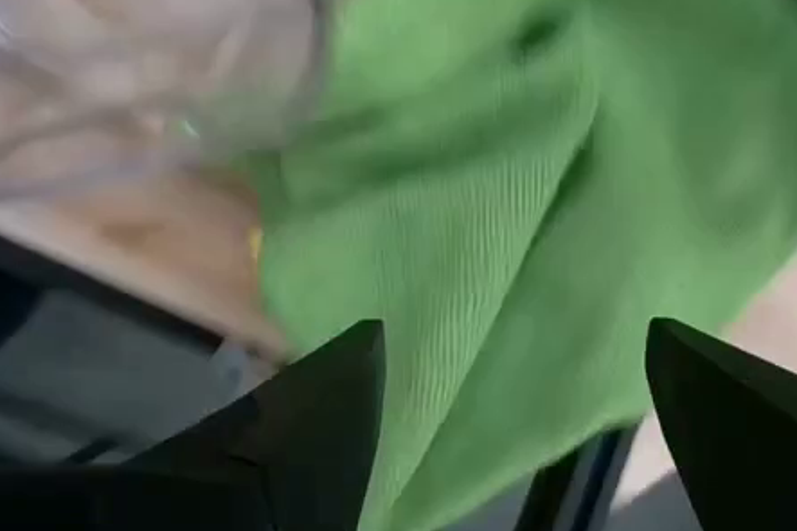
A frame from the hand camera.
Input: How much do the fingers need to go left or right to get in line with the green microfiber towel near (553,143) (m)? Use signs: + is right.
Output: 0.019
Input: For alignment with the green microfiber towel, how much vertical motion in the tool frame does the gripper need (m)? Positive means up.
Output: 0.017
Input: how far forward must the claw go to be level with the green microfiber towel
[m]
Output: 0.112
